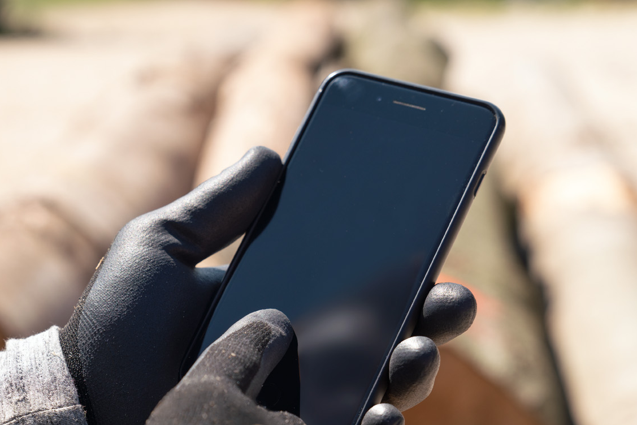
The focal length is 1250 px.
(1) What's the depth of the black work glove near x=178, y=300 in this frame? Use cm. Return JSON.
Solution: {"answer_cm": 50.0}
(2) The black smartphone near x=357, y=236 — depth? Use cm. Return JSON.
Solution: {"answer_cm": 50.0}
(3) Tell me if the spot at pixel x=10, y=372 is beyond 30cm from the camera. Return JSON.
Solution: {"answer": true}
